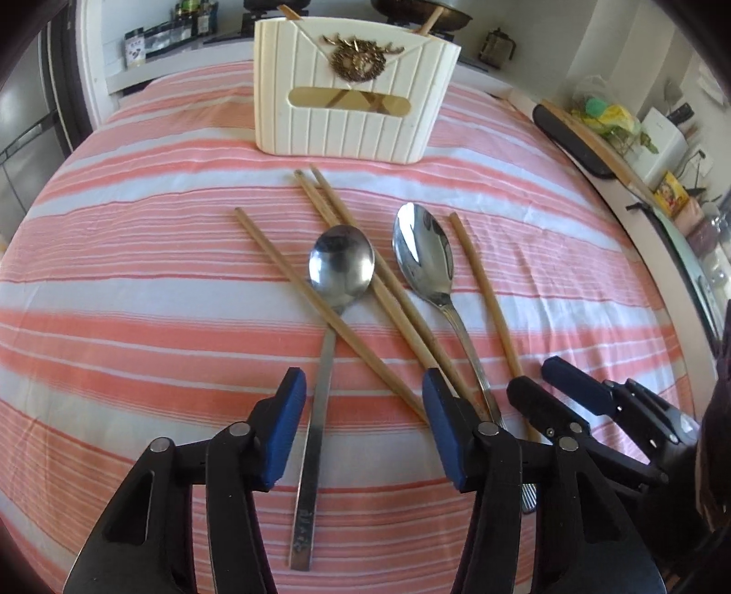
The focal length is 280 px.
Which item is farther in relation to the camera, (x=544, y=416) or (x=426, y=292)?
(x=426, y=292)

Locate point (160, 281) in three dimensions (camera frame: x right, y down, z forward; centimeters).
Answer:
(-12.2, -1.3, 13.9)

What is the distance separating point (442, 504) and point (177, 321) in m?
0.165

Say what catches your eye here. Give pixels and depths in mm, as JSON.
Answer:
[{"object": "white utensil holder", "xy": [352, 118], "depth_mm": 192}, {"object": "flat-handled spoon", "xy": [341, 269], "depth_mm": 148}]

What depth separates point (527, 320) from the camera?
171 mm

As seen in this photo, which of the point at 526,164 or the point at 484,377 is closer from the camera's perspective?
the point at 484,377

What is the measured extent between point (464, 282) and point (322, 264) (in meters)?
0.092

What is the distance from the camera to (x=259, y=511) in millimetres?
93

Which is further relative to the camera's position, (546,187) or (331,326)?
(546,187)

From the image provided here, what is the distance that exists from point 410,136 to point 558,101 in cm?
82.6

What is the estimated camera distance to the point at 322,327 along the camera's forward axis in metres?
0.144

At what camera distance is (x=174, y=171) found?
188 millimetres

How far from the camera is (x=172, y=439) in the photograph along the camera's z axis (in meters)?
0.100

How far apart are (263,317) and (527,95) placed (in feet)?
2.490

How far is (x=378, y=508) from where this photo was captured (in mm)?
102

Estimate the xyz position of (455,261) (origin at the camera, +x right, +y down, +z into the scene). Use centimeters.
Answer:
(6.3, -2.8, 18.4)

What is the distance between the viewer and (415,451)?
0.119 m

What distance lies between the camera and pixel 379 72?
0.156m
